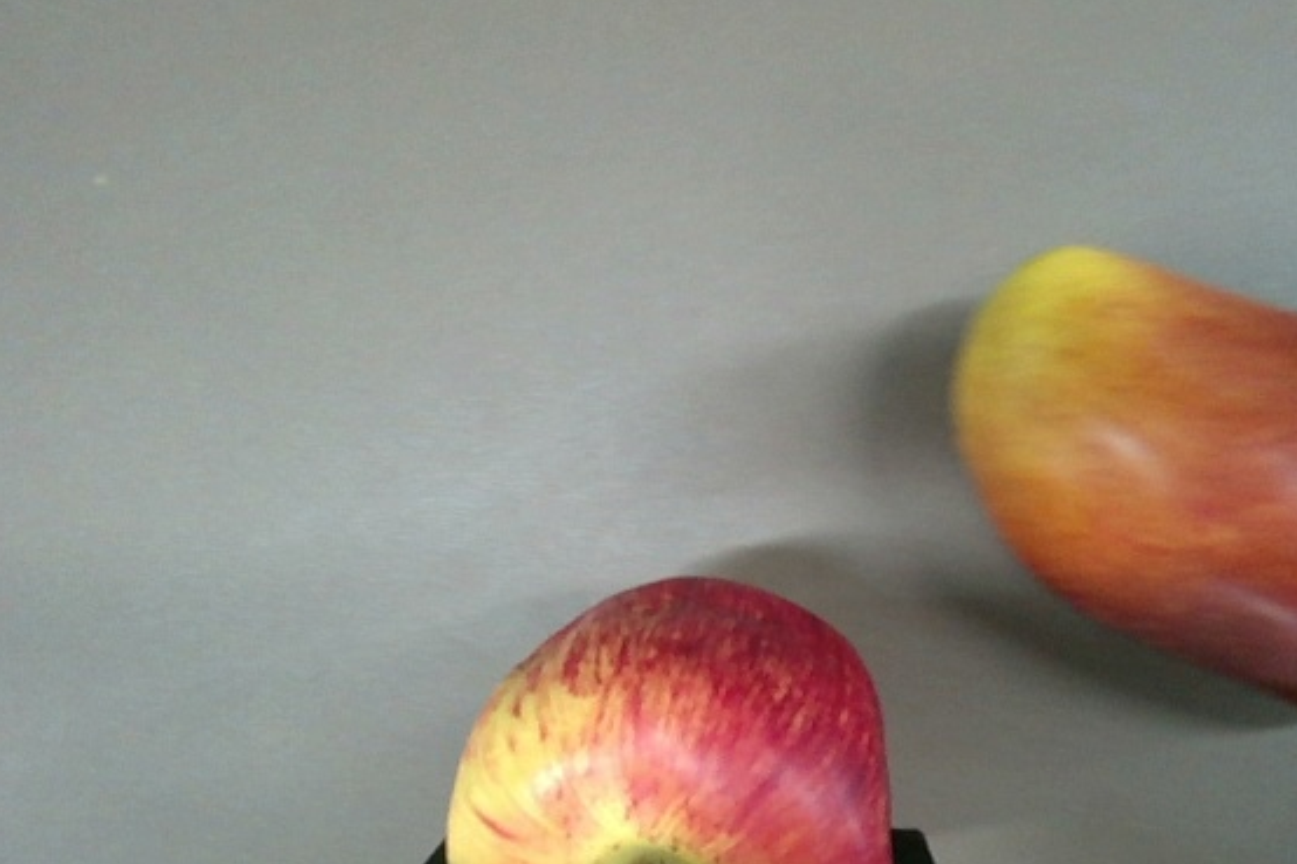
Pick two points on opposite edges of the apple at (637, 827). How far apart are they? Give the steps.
Actual span ≈ 6.3 cm
Edges: (448, 827), (888, 827)
Apparent span = 888 - 448 = 440 px
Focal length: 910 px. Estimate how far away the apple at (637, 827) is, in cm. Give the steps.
Depth = focal length × actual span / apparent span = 910 × 6.3 / 440 = 13.0 cm
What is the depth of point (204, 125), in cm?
20.7
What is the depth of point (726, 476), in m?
0.20
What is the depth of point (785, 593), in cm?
20.5
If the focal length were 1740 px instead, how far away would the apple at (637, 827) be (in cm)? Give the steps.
Depth = focal length × actual span / apparent span = 1740 × 6.3 / 440 = 24.9 cm
